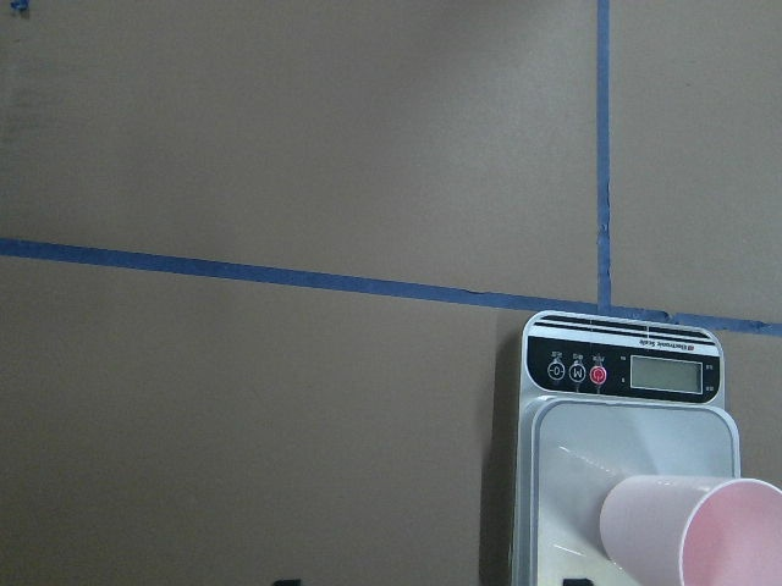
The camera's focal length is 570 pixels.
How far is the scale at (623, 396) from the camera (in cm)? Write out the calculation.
Actual size ≈ 14.7 cm
Edge pixels: (516, 447), (739, 458)
Size in the image = √((739 - 516)² + (458 - 447)²) = 223 px
Distance from the camera = focal length · actual size / size in the image = 570 · 14.7 / 223 = 37.6 cm
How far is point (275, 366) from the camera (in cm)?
35.2
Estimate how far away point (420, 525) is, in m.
0.354
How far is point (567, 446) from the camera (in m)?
0.344
